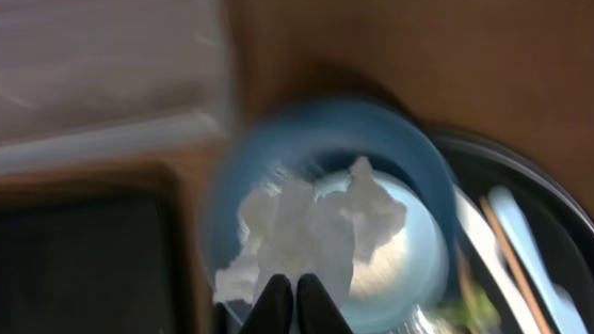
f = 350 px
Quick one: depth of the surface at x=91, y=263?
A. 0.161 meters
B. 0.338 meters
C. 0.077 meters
B
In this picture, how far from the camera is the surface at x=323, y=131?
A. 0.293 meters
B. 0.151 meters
A
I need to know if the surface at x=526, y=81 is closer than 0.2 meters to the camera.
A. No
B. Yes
A
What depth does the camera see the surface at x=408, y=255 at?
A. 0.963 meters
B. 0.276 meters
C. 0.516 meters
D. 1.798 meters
B
